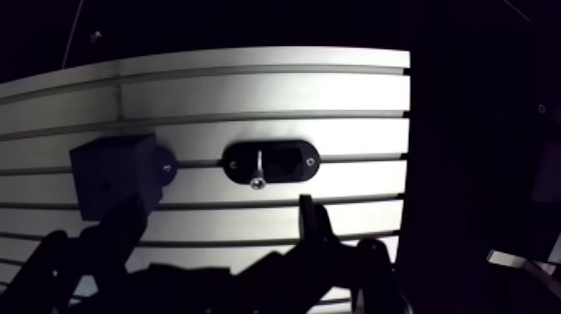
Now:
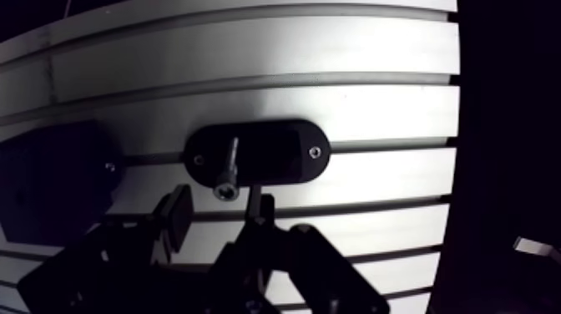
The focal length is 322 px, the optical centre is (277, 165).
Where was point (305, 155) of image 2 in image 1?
[304, 164]
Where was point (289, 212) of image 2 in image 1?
[292, 202]
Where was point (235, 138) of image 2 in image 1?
[259, 151]
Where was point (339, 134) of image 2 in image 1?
[326, 150]
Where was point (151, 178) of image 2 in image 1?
[196, 177]
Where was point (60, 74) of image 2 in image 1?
[128, 99]
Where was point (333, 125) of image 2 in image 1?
[322, 144]
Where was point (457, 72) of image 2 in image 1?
[408, 109]
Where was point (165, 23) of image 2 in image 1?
[212, 70]
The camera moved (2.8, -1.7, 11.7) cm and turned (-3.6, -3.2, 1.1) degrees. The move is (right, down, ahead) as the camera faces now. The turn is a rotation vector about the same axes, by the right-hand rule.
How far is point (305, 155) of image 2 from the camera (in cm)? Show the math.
Same point in image 1: (304, 164)
Lens distortion: small
Without the rotation = (304, 164) rotated by (3.6, 3.2, -1.1) degrees = (322, 143)
Disparity in x = 322 - 305 = 17 px
Pixels from centre = 322 - 277 = 45 px
Depth = (focal length × move right - pixels from centre × move ahead) / disparity = (322 × 2.8 - 45 × 11.7) / 17 = (901.6 - 526.5) / 17 = 375.1 / 17 = 22.1 cm
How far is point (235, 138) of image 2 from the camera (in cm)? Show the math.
Same point in image 1: (259, 151)
Lens distortion: small
Without the rotation = (259, 151) rotated by (3.6, 3.2, -1.1) degrees = (277, 131)
Disparity in x = 277 - 235 = 42 px
Pixels from centre = 277 - 277 = 0 px
Depth = (focal length × move right - pixels from centre × move ahead) / disparity = (322 × 2.8 - 0 × 11.7) / 42 = (901.6 - 0) / 42 = 901.6 / 42 = 21.5 cm
